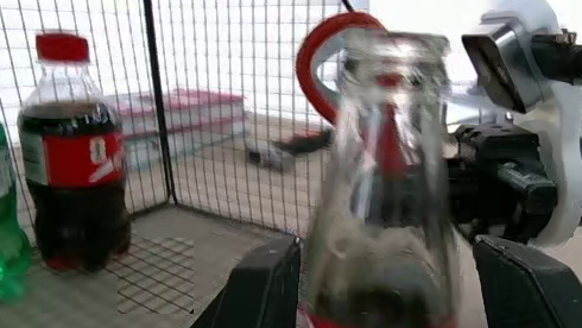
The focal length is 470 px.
Give me the longest visible dimension of the squat dark cola bottle seen at (73,144). Use a full sentence.
Answer:
The object referred to as the squat dark cola bottle seen at (73,144) is roughly 15.8 centimeters long.
Camera distance of the squat dark cola bottle seen at (73,144)? Use a full sentence.
Answer:
The distance from the camera to the squat dark cola bottle seen at (73,144) is 29.3 centimeters.
